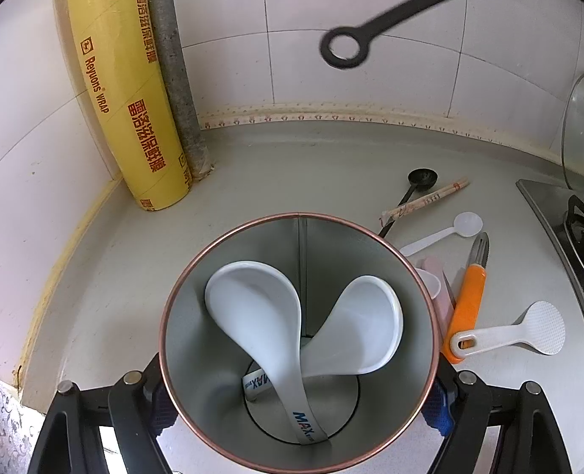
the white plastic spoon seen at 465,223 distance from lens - 10.7 inches
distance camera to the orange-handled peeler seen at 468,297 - 7.8 inches
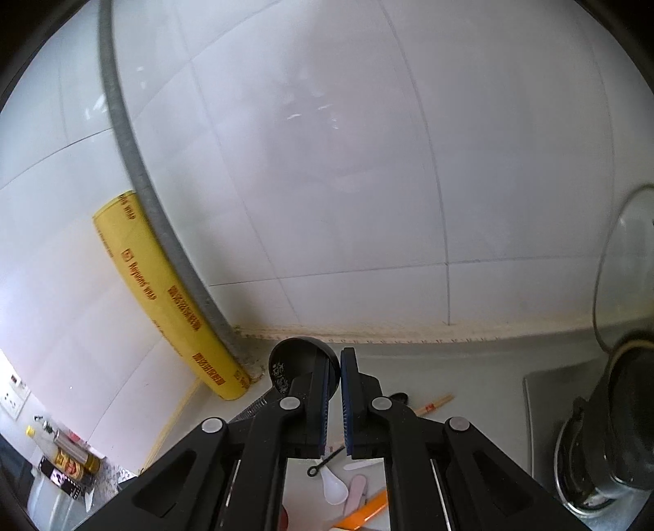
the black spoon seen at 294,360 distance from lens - 5.4 inches
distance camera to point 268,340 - 23.0 inches
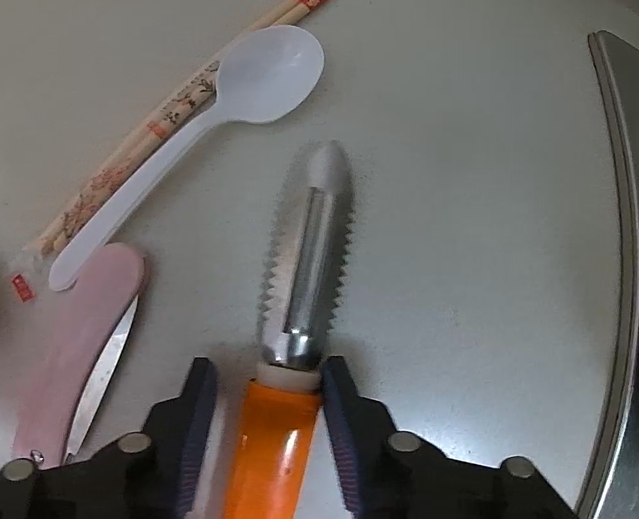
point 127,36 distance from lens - 5.2 inches
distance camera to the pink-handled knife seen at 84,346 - 4.4 inches
